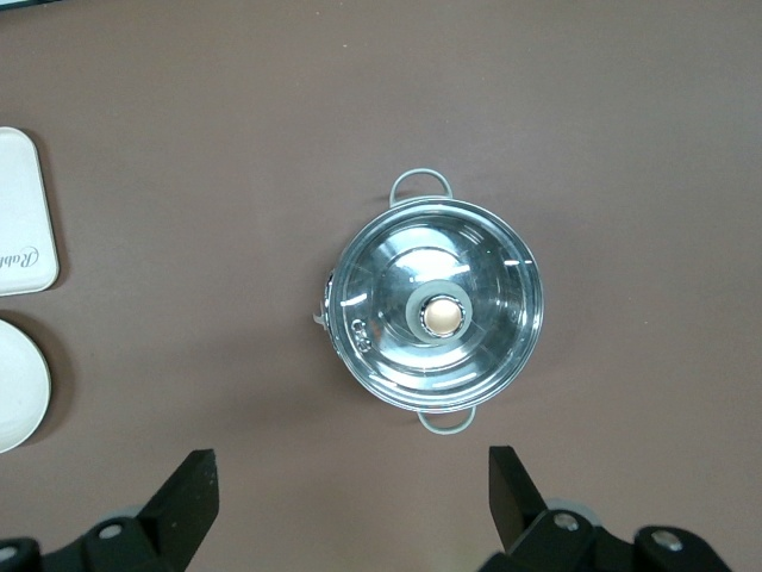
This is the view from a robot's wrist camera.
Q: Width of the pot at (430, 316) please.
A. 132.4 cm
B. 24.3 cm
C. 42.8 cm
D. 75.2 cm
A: B
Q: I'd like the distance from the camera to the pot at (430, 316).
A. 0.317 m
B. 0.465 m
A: B
